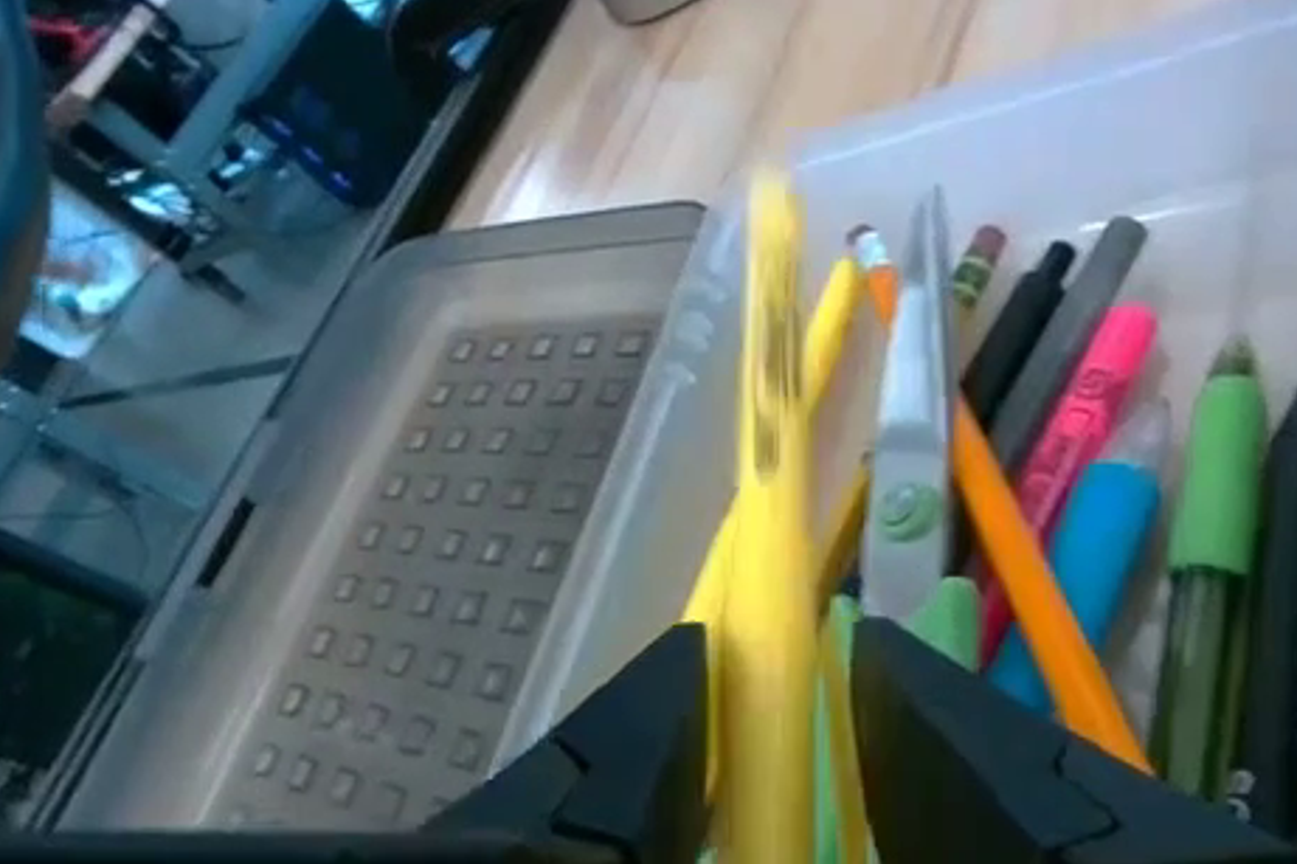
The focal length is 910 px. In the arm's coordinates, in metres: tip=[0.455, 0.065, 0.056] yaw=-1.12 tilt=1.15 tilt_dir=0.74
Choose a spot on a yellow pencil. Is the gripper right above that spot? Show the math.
Yellow pencil: at (766, 586)
Going straight down, the gripper lands at: (786, 665)
Offset right in the image ≈ 0.001 m
Offset up in the image ≈ 0.009 m
Image right, in the arm's axes = (cos(yaw), sin(yaw)) = (cos(-1.12), sin(-1.12)) = (0.436, -0.900)
Image up, in the arm's axes = (-sin(yaw), cos(yaw)) = (0.900, 0.436)
Move = offset right * image right + offset up * image up = 0.001 * (0.436, -0.900) + 0.009 * (0.900, 0.436) = (0.009, 0.003) m
Goal = tip + move = (0.455, 0.065) + (0.009, 0.003) = (0.464, 0.068) m
Length of the move = sqrt(0.009^2 + 0.003^2) = 0.009 m
Lined up (within 0.02 m)? 0.009 < 0.02, so yes
